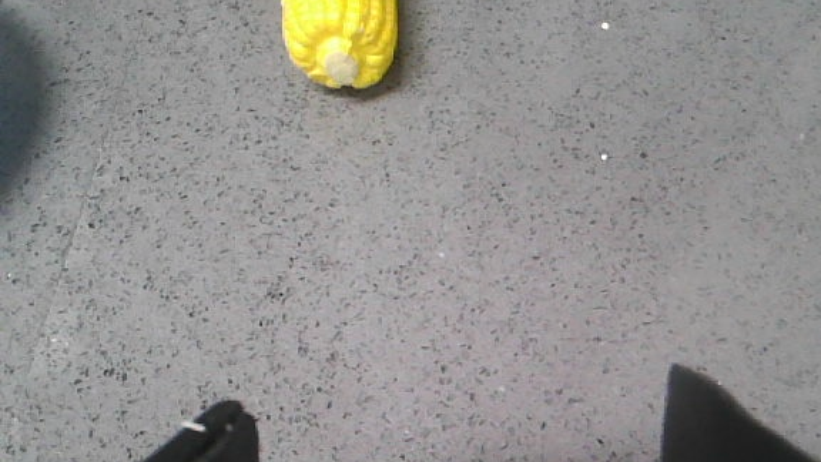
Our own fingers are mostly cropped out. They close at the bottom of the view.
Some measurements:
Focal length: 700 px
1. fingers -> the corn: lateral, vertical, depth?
Left: 5.1 centimeters, up: 5.9 centimeters and forward: 20.7 centimeters.
